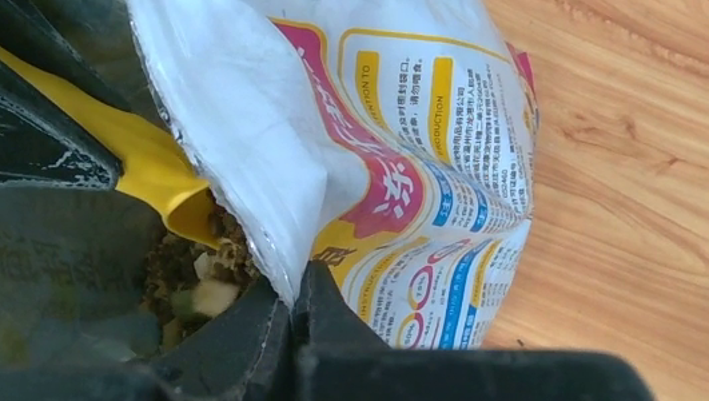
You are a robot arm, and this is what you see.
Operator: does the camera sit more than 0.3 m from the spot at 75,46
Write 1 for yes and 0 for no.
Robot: 0
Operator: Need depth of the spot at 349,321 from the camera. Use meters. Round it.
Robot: 0.10
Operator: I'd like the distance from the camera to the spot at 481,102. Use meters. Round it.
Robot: 0.24
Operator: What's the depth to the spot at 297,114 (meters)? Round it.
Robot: 0.14
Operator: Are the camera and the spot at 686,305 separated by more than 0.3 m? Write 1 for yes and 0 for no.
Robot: 1
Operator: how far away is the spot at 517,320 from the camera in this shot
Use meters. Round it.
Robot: 0.43
